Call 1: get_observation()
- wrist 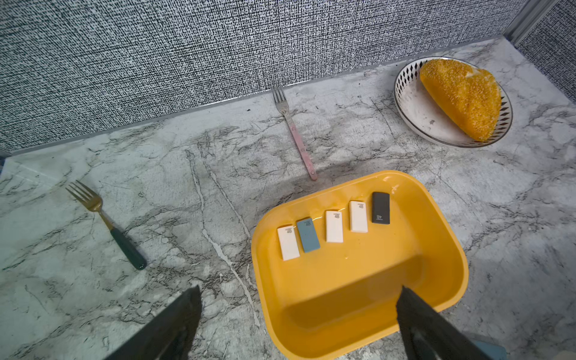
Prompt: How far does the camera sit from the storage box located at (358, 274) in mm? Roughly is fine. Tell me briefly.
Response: 286 mm or so.

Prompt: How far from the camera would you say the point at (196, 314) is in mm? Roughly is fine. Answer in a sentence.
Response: I'd say 87 mm.

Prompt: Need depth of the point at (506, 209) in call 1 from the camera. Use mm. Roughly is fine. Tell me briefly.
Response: Depth: 321 mm.

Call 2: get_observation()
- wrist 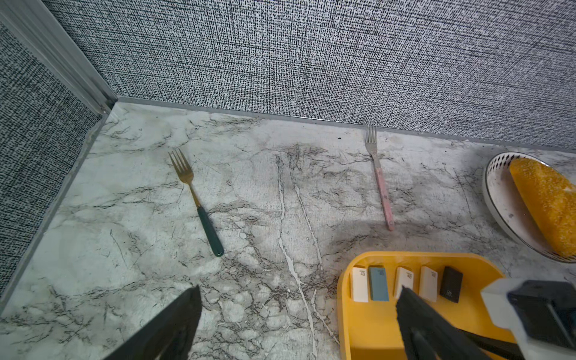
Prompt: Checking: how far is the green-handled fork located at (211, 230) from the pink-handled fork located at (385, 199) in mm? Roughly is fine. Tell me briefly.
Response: 300 mm or so.

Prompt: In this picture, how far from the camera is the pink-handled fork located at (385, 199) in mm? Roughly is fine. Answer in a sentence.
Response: The camera is 366 mm from the pink-handled fork located at (385, 199).

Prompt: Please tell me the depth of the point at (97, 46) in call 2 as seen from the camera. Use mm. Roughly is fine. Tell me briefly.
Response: About 352 mm.

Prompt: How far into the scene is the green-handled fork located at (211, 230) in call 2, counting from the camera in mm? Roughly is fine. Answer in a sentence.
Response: Its depth is about 313 mm.

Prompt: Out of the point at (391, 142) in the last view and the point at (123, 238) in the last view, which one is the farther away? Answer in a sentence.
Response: The point at (391, 142) in the last view, it's more distant.

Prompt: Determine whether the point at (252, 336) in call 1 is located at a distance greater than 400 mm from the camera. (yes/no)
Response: no

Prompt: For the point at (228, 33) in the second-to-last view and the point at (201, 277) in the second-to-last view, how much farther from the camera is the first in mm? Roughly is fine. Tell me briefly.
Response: Just about 60 mm.

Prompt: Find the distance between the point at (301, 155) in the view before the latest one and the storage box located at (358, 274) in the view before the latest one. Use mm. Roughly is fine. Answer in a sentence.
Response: I'd say 197 mm.

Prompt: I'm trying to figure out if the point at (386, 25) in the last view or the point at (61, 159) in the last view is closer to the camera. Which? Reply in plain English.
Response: The point at (386, 25) in the last view, by the look of it.

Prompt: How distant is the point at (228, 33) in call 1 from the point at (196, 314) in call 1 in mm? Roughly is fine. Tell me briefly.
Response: Straight line: 405 mm.

